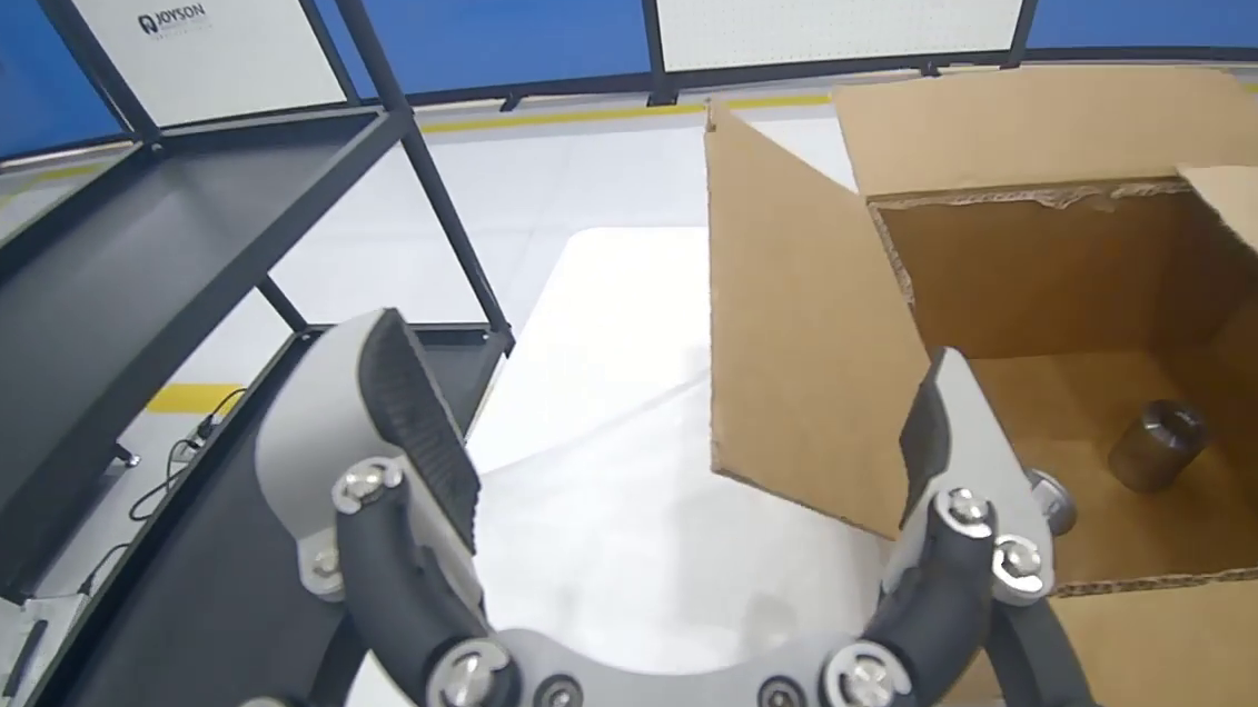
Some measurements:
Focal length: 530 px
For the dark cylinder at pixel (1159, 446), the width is 4.1 cm.
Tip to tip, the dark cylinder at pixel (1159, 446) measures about 6.3 cm.
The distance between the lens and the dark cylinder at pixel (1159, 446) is 30.3 cm.
